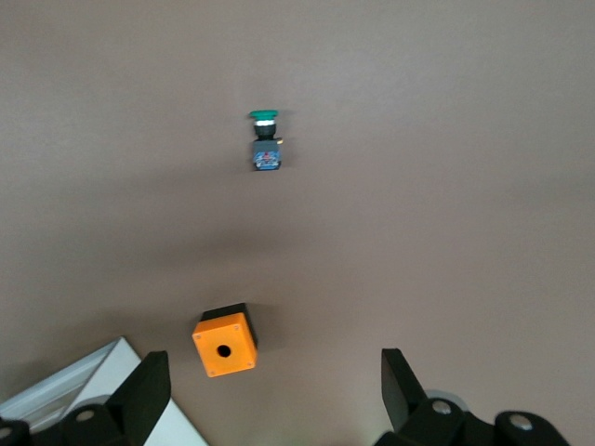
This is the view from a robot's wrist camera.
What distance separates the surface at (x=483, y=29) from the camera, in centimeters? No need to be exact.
47
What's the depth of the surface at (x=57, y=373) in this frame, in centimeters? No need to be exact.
60
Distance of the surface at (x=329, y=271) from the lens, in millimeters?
563
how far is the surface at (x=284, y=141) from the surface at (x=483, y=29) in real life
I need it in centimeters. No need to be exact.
30
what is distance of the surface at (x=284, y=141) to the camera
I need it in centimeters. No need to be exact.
51
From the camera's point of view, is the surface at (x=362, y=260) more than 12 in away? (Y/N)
Y
